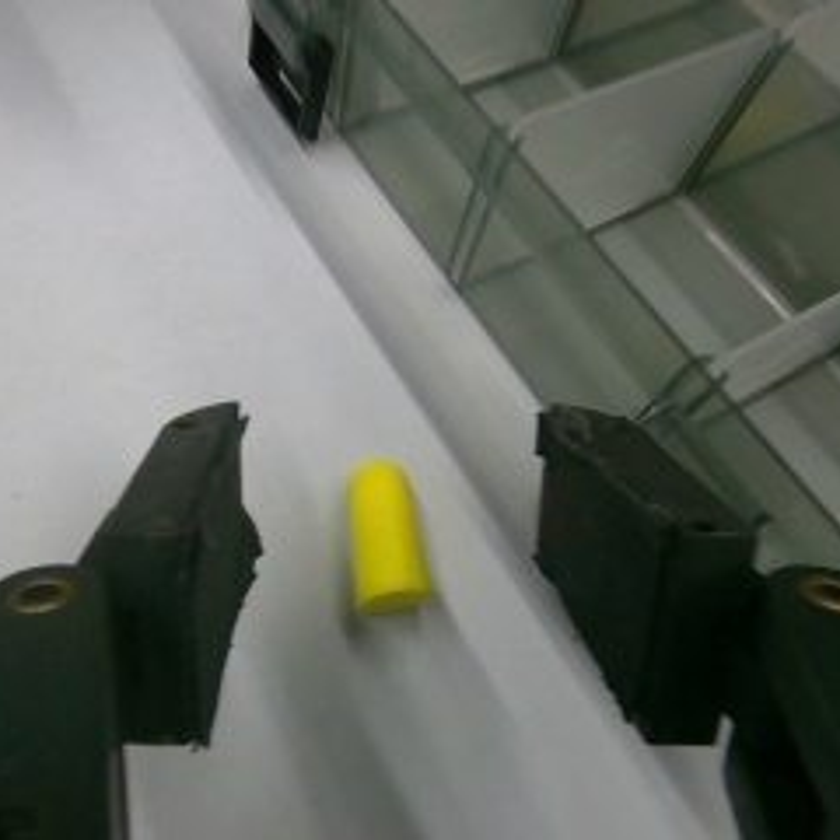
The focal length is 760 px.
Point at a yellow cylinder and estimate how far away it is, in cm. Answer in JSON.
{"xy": [390, 575], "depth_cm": 11.7}
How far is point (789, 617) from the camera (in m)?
0.06
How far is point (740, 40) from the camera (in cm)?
13.2
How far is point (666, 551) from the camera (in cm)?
7.2
